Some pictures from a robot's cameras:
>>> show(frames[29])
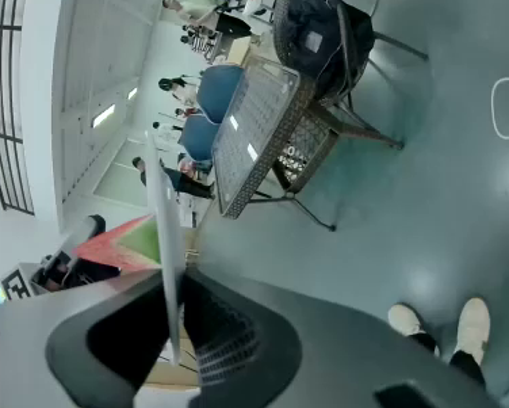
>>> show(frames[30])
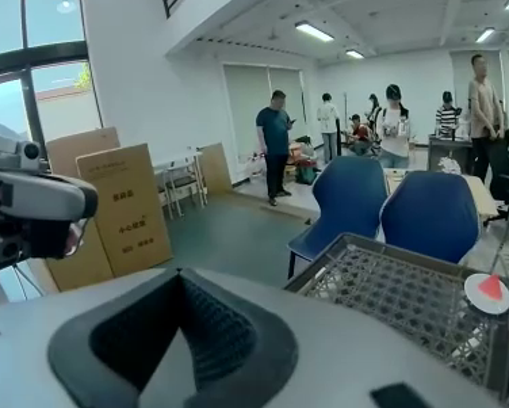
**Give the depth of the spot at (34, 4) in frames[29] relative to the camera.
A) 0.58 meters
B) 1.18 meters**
A)

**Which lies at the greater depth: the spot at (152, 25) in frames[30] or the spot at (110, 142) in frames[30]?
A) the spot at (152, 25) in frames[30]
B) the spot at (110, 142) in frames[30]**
A)

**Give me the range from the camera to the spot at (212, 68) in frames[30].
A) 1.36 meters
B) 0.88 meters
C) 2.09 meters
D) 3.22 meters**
D)

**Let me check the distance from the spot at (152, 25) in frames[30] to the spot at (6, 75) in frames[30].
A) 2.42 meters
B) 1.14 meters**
A)

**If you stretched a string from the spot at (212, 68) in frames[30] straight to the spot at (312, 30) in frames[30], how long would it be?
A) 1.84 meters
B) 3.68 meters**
A)

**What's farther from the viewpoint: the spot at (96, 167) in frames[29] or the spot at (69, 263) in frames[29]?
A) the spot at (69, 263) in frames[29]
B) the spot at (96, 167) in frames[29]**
B)

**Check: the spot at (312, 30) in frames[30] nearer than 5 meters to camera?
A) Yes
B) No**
A)

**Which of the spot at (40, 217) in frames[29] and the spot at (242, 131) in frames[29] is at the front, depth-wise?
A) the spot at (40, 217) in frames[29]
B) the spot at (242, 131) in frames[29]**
B)

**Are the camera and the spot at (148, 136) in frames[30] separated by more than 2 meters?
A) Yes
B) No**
A)

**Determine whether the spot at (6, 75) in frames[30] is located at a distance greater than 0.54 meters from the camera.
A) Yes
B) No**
A)

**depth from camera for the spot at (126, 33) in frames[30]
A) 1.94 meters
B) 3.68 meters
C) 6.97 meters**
A)

